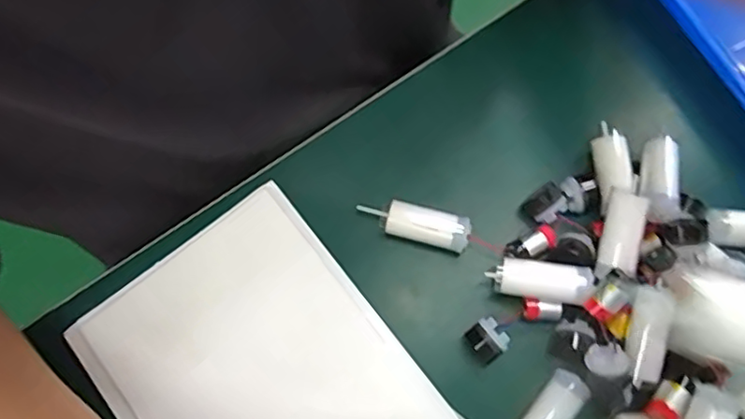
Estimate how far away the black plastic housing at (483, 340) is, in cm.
33.7
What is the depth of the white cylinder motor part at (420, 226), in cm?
35.7
